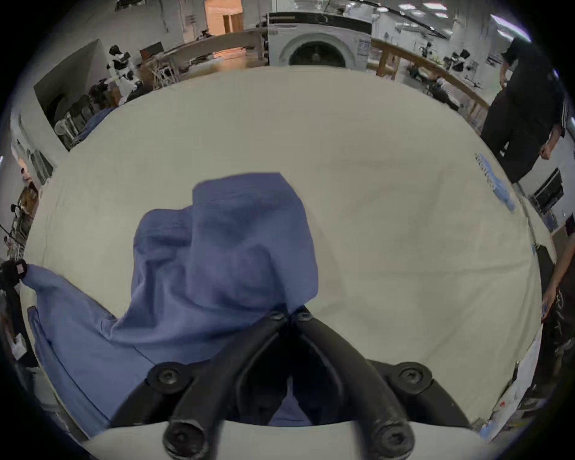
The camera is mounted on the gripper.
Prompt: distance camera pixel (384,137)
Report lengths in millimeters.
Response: 237 millimeters, roughly.

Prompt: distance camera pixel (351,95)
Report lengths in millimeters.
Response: 285 millimeters, roughly.

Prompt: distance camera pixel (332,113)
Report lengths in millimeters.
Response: 258 millimeters, roughly.

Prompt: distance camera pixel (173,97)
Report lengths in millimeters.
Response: 330 millimeters, roughly.

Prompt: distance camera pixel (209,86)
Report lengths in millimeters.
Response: 330 millimeters, roughly.

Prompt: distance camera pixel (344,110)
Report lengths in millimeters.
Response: 258 millimeters, roughly.

